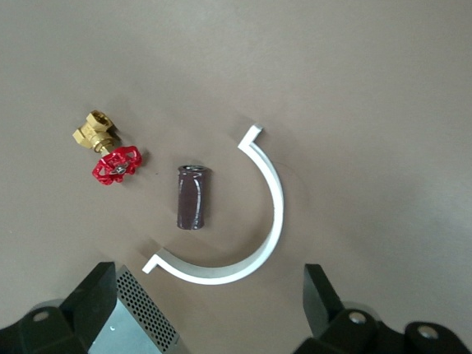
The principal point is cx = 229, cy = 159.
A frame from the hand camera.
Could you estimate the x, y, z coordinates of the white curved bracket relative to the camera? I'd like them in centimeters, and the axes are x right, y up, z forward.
(3.3, -9.2, 31.4)
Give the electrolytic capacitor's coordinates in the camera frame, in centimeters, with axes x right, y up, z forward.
(-3.7, -3.6, 31.7)
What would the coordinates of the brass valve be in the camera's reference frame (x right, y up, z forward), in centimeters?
(-12.6, 1.0, 32.5)
